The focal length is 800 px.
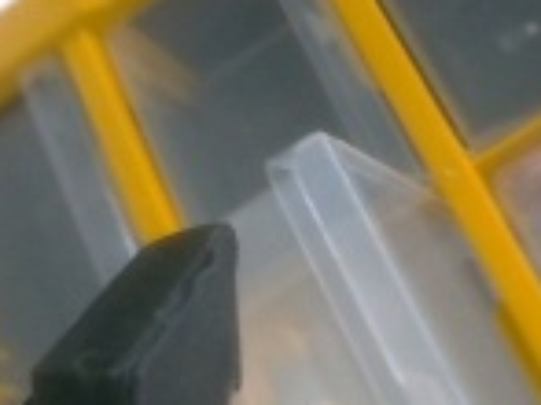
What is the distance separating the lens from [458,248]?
0.230 meters

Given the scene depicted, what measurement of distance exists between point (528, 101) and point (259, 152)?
9.1 cm

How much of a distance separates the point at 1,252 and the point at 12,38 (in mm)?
78

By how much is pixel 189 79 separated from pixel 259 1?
0.036 meters

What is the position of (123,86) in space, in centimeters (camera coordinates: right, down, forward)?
(-5.1, -4.1, 29.9)

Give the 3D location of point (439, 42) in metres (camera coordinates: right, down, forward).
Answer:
(0.054, -0.051, 0.250)

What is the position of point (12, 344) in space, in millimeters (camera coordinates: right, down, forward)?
(-90, 51, 304)

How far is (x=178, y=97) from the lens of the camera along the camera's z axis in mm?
290

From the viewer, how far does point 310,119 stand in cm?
26.7

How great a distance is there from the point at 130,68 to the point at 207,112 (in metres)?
0.036

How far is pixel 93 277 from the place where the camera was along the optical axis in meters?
0.291

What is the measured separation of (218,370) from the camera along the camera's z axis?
9.7 cm

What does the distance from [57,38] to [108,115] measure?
3.6 cm

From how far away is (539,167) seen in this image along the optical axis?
0.230 metres

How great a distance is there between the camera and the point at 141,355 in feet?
0.247

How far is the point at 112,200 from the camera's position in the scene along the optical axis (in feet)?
0.934

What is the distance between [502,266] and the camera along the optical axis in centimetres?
22.2

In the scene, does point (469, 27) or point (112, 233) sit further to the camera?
point (112, 233)

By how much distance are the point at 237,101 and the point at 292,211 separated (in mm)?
124
